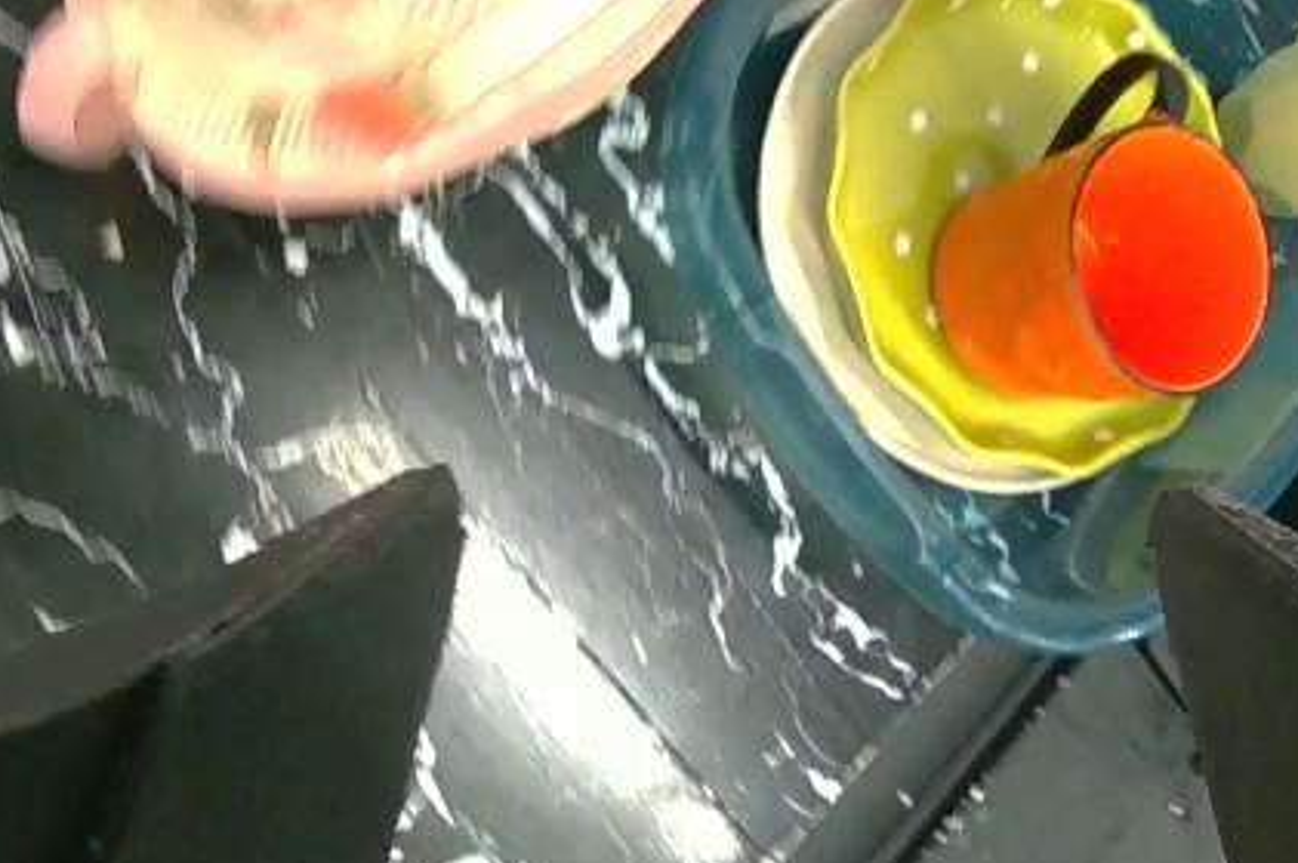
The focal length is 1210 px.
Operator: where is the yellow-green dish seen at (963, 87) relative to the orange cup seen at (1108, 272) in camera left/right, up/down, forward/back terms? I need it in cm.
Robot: Left: 4.6cm, up: 7.3cm, forward: 3.9cm.
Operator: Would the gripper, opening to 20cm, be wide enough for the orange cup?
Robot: Yes.
